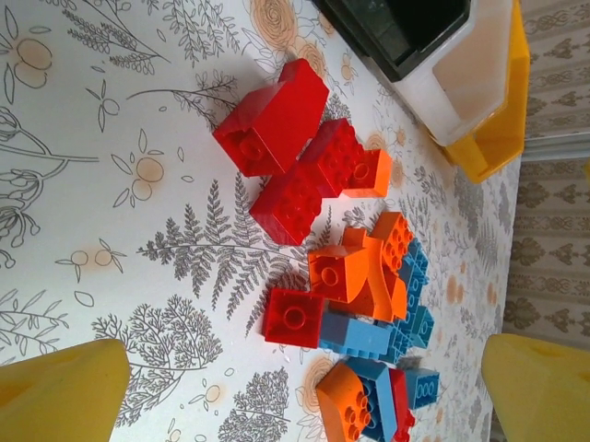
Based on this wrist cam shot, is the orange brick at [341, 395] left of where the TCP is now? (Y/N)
N
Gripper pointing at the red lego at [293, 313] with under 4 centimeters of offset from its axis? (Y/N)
N
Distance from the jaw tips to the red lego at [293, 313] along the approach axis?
Around 10.3 centimeters forward.
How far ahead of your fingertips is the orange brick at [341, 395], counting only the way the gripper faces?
Around 10.9 centimeters forward.
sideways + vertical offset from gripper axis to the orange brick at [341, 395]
Shift 2.9 centimeters right and 15.5 centimeters down.
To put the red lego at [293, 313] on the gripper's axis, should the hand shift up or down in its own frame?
Move down.
